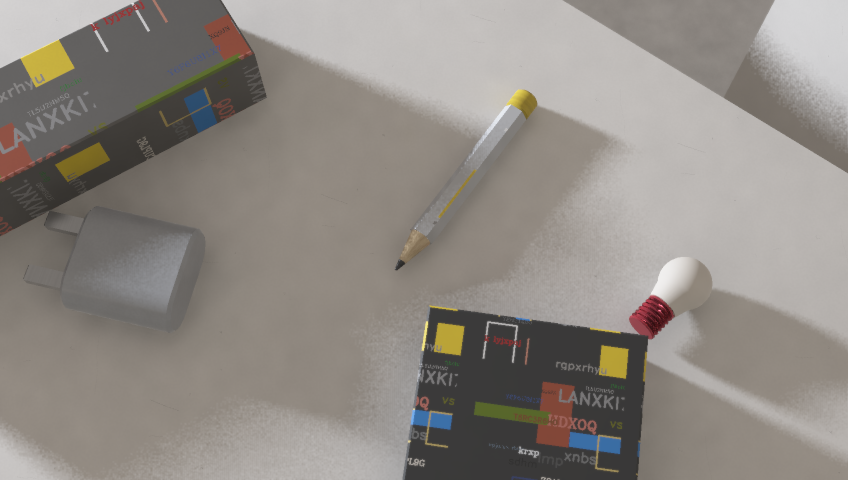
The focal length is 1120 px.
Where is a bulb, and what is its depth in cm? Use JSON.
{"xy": [673, 295], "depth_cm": 40.6}
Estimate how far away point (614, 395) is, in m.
0.382
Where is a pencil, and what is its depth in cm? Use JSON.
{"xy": [468, 174], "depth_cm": 43.1}
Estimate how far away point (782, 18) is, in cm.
53.4
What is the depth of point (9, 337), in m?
0.418
